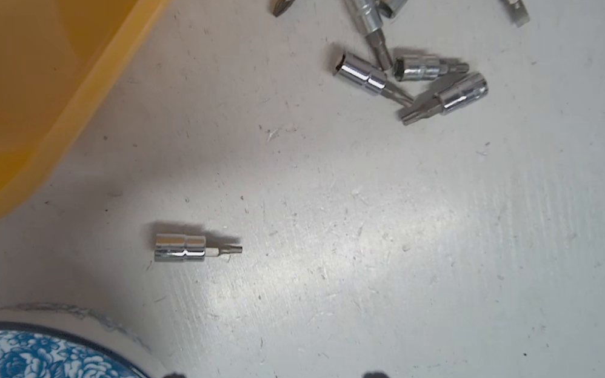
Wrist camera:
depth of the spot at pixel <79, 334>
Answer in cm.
12.1 cm.
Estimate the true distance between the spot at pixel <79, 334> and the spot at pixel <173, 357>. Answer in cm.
7.5 cm.
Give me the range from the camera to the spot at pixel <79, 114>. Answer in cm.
9.3 cm.
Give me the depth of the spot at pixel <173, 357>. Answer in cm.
18.9 cm.
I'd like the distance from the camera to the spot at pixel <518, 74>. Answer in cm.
20.5 cm.
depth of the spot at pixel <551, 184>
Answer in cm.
22.4 cm.
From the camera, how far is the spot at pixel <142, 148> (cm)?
16.4 cm.
